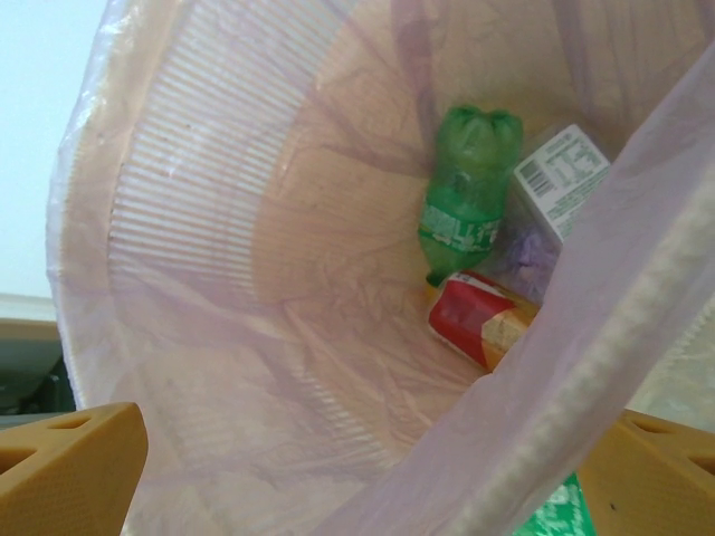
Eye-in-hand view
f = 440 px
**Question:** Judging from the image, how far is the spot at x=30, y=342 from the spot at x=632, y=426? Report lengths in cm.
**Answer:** 91.8 centimetres.

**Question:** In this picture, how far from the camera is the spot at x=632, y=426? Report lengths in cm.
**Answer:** 7.9 centimetres.

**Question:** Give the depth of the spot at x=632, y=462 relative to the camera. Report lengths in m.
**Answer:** 0.075 metres.

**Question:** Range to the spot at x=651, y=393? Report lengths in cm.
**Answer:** 29.0 centimetres.

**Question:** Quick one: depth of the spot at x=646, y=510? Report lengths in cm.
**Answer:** 7.2 centimetres.

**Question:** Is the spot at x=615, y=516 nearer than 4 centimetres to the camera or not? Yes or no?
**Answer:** No.

